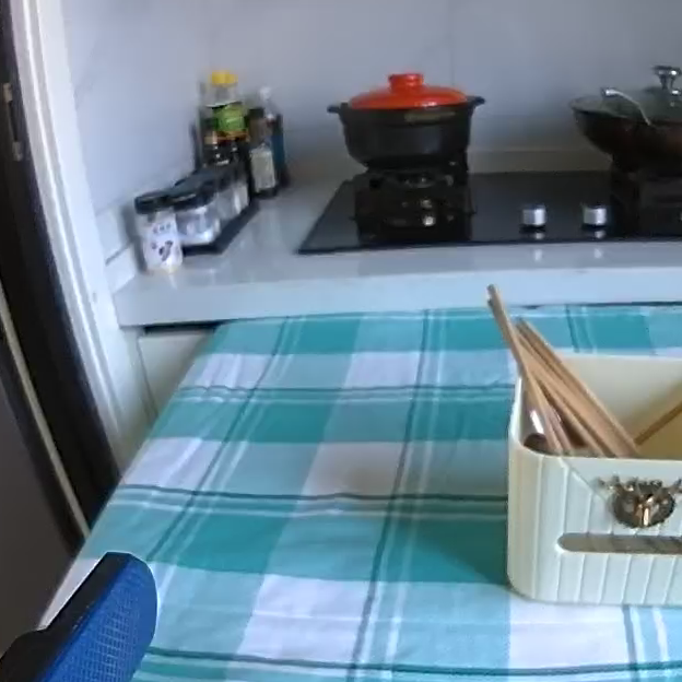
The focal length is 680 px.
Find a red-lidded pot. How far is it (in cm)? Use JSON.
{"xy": [412, 121], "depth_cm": 96.5}
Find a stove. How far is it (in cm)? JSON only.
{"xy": [424, 206], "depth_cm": 102.7}
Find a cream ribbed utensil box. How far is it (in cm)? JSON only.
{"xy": [655, 531], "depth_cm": 39.1}
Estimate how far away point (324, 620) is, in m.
0.43
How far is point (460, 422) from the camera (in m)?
0.64
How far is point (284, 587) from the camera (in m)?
0.46
